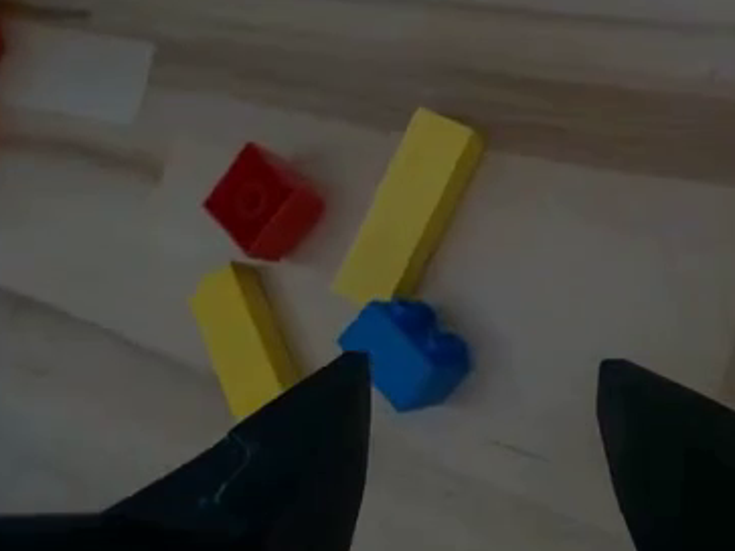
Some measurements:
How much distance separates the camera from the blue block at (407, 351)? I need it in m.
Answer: About 0.202 m from the camera.
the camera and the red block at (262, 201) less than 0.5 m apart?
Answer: yes
